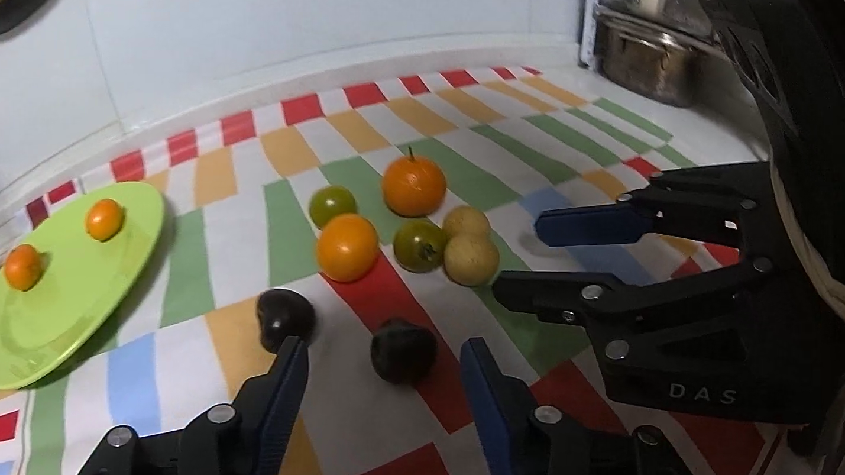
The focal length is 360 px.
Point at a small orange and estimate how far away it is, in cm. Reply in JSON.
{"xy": [346, 247], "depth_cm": 18.0}
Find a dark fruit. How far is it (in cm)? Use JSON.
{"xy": [284, 314], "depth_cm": 15.3}
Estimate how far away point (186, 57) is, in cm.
30.8
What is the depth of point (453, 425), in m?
0.132
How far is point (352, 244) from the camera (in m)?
0.181
